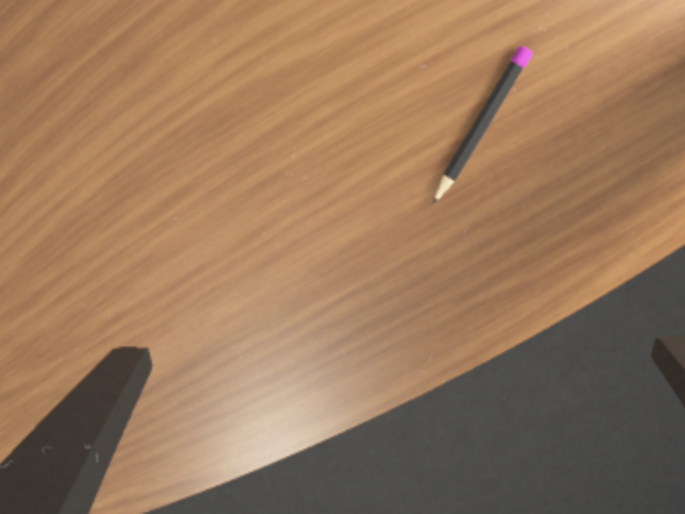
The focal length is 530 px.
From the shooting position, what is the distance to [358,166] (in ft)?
1.032

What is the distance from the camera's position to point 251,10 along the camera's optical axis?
0.273 meters

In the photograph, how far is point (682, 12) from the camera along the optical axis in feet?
0.898

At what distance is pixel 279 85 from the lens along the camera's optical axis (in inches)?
11.49

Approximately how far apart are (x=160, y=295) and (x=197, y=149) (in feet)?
0.346

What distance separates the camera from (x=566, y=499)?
1.486 meters

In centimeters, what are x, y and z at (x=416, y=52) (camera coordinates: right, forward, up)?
(4.2, 28.6, 11.6)

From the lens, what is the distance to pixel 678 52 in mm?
286

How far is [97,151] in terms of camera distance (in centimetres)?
30.2

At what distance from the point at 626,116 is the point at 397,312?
202 millimetres

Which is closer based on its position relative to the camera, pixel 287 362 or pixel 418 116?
pixel 418 116

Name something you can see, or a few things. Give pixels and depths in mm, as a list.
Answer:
- pencil (483, 120): 296 mm

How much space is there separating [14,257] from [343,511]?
4.428 ft

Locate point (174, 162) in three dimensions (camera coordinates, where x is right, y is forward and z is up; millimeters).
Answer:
(-102, 308, 57)

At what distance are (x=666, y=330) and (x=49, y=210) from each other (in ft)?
4.571

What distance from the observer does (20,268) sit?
0.334 m
